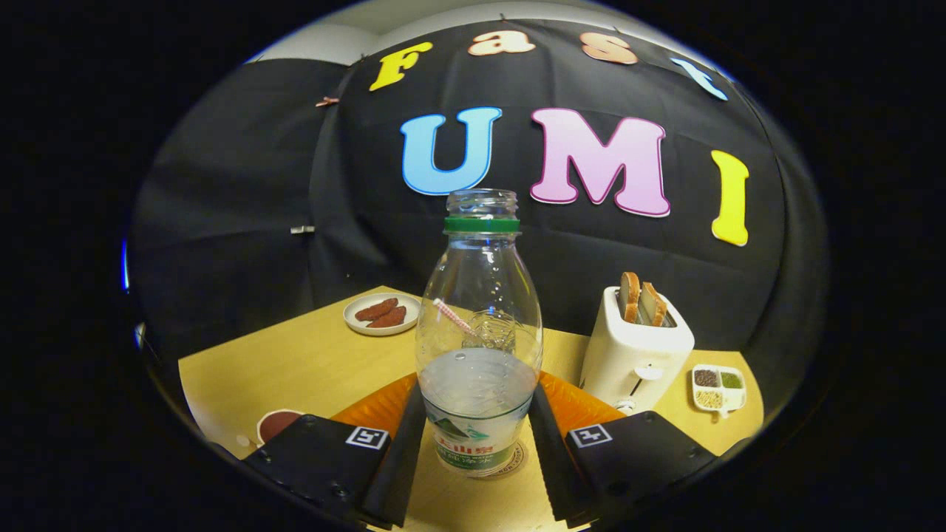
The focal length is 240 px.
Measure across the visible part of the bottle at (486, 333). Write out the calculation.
Physical size: about 5.5 cm
Edge pixels: (416, 333), (542, 333)
Size in the image = 542 - 416 = 126 px
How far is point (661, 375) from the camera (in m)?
0.183
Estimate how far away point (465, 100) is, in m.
0.517
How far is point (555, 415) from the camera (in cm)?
8.7
